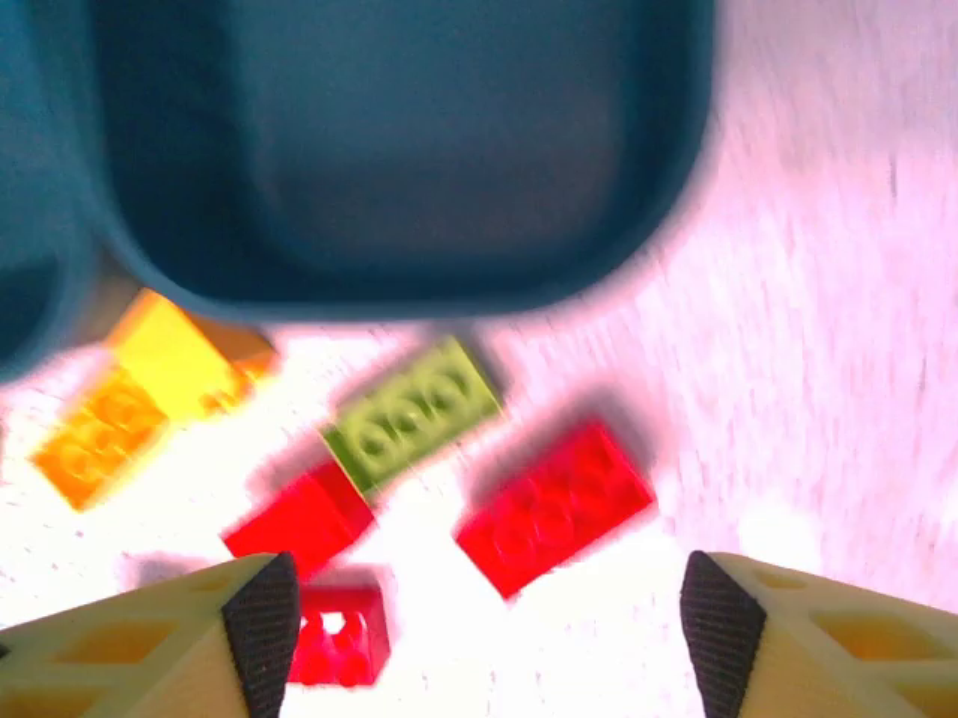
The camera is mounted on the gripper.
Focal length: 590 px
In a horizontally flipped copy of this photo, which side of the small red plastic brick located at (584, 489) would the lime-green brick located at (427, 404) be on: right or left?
right

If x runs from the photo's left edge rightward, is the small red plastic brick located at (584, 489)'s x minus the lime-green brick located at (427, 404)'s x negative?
no

